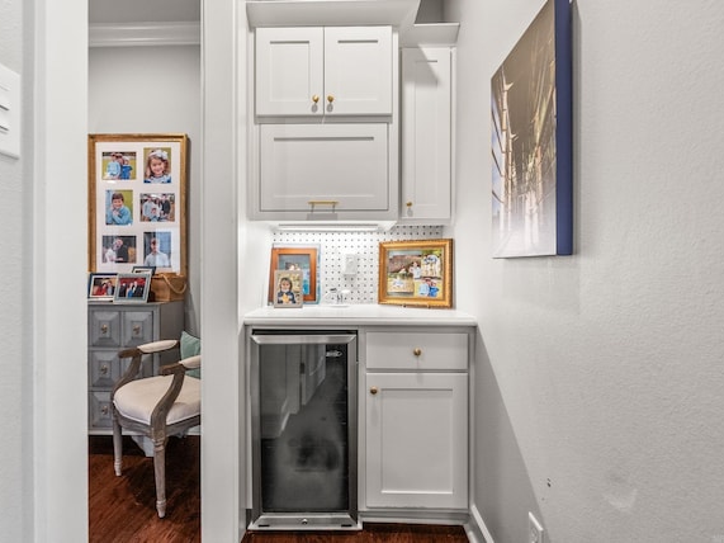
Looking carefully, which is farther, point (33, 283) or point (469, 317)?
point (469, 317)

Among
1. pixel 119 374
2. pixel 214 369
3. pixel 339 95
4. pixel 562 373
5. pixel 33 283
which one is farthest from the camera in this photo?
pixel 119 374

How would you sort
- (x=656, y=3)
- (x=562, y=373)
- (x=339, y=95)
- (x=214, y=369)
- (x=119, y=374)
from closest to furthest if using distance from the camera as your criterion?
1. (x=656, y=3)
2. (x=562, y=373)
3. (x=214, y=369)
4. (x=339, y=95)
5. (x=119, y=374)

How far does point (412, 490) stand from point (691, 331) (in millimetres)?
1492

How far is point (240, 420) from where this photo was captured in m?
1.76

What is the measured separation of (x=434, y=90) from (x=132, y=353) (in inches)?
84.7

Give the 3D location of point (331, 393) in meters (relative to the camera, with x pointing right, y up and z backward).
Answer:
(-0.14, -0.54, -1.85)

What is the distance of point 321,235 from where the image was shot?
2442 millimetres

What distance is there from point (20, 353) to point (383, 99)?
1.81 metres

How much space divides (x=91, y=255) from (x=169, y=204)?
2.08ft

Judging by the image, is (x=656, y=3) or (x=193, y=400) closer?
(x=656, y=3)

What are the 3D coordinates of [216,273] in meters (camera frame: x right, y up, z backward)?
(-0.60, -0.01, -1.69)

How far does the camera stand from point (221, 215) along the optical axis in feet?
5.56

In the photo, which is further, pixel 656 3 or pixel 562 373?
pixel 562 373

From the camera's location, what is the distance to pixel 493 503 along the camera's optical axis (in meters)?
1.59

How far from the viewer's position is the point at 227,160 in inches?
66.9

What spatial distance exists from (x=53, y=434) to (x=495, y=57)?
1.71 meters

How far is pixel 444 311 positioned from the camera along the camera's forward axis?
2.09 m

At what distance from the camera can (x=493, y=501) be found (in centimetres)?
159

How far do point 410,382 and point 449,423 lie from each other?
0.25m

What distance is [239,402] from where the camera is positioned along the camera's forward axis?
1731 millimetres

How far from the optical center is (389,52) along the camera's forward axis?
2020 mm

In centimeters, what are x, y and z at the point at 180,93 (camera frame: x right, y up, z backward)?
(-127, 125, -286)
